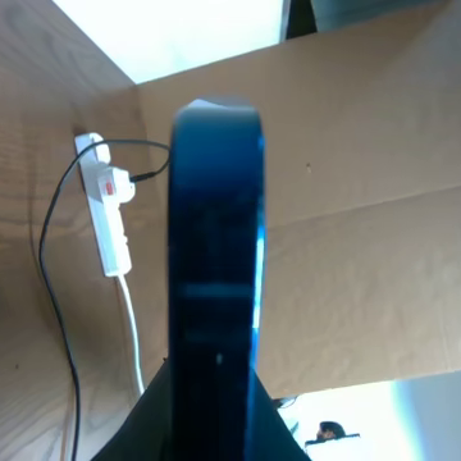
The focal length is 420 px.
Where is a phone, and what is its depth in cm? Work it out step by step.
Location: (215, 243)
Endpoints: (168, 280), (260, 280)
Size in the image = 260 - 168 = 92 px
Physical size ≈ 1.2 cm
Depth = focal length * physical size / size in the image = 420 * 1.2 / 92 = 5.5 cm
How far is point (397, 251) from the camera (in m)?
0.93
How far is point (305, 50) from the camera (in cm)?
94.7
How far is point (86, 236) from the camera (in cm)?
56.0
